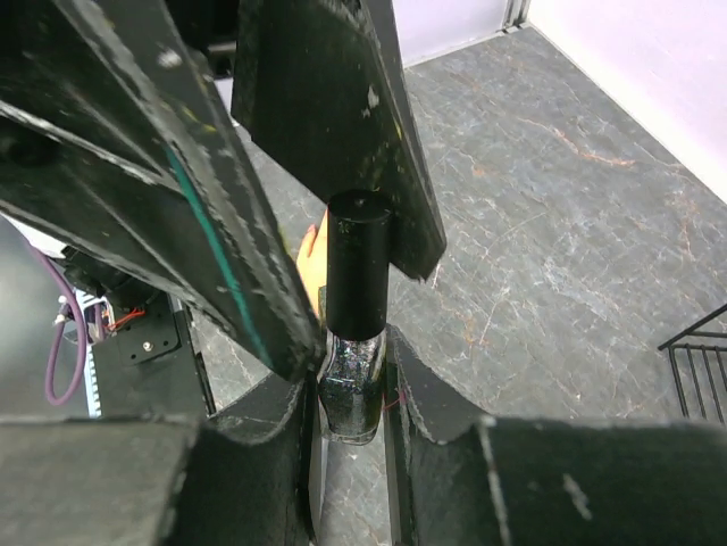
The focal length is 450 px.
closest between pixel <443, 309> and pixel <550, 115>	Pixel <443, 309>.
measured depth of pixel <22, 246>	63.0 cm.
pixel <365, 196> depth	10.0 cm.
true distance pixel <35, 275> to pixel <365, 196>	67.2 cm.
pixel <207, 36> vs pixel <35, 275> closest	Pixel <207, 36>.
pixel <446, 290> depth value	55.2 cm.
